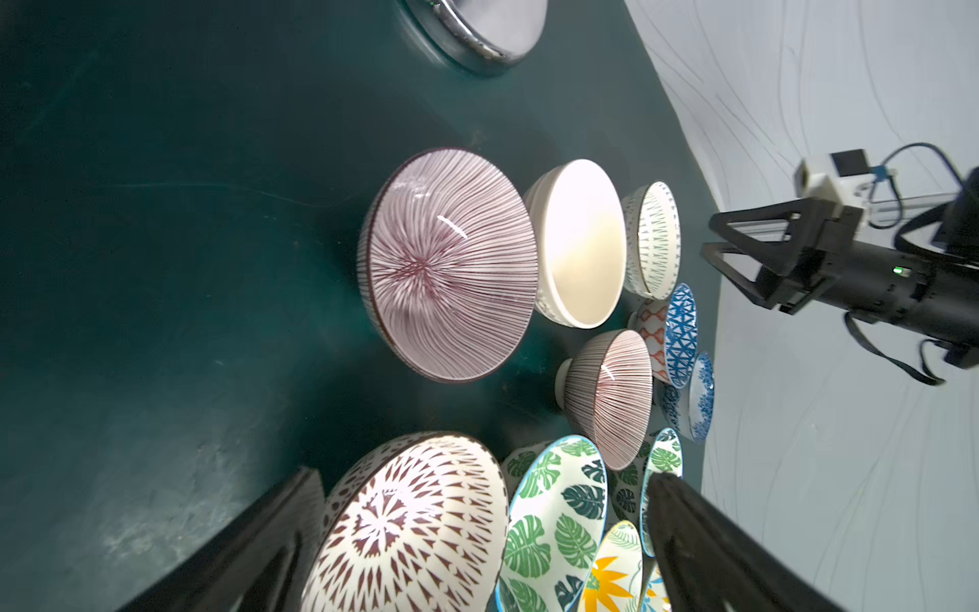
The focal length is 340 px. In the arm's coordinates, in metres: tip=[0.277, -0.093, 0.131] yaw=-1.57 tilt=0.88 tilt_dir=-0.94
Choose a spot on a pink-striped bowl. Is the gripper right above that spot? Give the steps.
Pink-striped bowl: pixel (446, 249)
Going straight down, the gripper lands at: (328, 402)
Offset right in the image: about 0.068 m
Offset up in the image: about 0.080 m
Image right, in the arm's axes = (cos(yaw), sin(yaw)) = (cos(-1.57), sin(-1.57)) = (0.001, -1.000)
Image up, in the arm's axes = (-sin(yaw), cos(yaw)) = (1.000, 0.001)
Move = offset right * image right + offset up * image up = 0.068 * (0.001, -1.000) + 0.080 * (1.000, 0.001) = (0.080, -0.068) m
Goal = tip + move = (0.277, -0.093) + (0.080, -0.068) = (0.357, -0.161) m
Distance to move = sqrt(0.080^2 + (-0.068)^2) = 0.105 m
Lined up (within 0.02 m)? 0.105 >= 0.02, so no
